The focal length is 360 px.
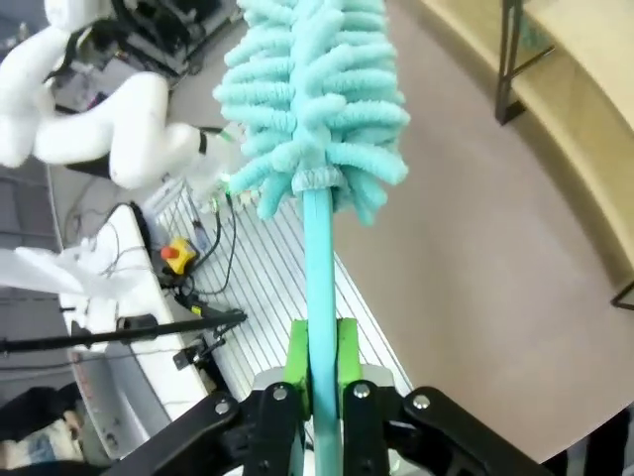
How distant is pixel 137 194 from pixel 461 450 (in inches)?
98.23

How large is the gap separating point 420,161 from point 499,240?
0.210 meters

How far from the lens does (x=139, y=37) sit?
1.752 meters

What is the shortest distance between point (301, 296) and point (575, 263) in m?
0.610

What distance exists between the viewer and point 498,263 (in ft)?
1.923

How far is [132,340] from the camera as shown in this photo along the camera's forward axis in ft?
1.692

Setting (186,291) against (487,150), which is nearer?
(487,150)

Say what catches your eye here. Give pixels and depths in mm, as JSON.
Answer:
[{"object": "teal fluffy duster", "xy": [318, 89], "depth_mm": 118}]

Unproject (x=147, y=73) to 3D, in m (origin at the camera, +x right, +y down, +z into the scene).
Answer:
(-0.384, -0.373, 0.665)

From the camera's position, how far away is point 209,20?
1.939 m

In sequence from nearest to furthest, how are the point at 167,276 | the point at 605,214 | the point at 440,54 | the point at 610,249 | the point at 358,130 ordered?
the point at 358,130
the point at 605,214
the point at 610,249
the point at 440,54
the point at 167,276

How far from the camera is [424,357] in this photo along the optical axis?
0.620 meters

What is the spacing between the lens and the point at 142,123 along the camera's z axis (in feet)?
2.135

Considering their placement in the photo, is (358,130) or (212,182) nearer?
(358,130)

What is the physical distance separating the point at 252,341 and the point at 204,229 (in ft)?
1.152

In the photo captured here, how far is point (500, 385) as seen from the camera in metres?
0.559

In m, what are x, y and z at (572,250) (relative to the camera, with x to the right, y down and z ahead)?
(0.443, 0.011, 0.531)

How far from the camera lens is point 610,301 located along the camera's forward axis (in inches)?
19.33
